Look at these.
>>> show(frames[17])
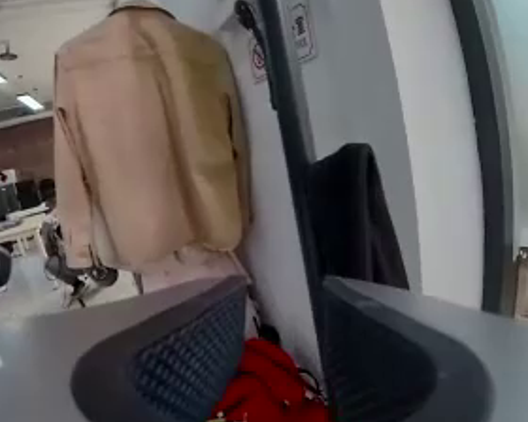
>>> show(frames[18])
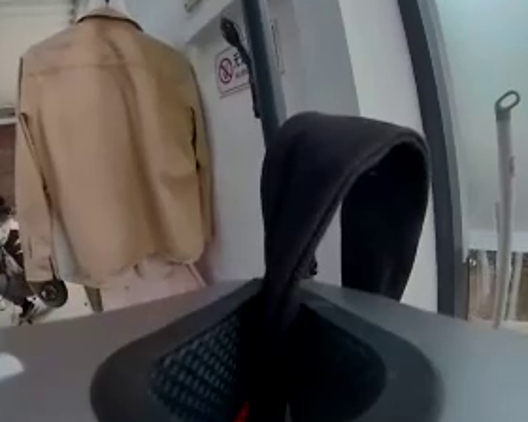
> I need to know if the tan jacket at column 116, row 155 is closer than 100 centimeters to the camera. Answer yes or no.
Yes.
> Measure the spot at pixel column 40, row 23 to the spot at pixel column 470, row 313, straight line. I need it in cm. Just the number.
401.9
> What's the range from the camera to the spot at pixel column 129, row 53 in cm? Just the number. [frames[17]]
66.5
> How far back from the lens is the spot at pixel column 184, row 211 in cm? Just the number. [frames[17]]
83.6
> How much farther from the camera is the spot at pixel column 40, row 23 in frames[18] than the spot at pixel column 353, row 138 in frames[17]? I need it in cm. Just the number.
174.9
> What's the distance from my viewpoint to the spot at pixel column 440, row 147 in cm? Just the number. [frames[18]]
53.9
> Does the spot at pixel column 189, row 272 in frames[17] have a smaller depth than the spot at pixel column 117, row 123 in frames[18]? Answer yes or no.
No.
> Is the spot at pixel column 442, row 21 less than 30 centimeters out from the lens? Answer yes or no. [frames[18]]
No.
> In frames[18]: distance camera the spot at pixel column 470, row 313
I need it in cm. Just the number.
74.1
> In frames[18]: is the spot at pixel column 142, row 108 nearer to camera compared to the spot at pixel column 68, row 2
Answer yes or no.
Yes.
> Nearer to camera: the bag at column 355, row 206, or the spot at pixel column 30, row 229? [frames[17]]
bag at column 355, row 206
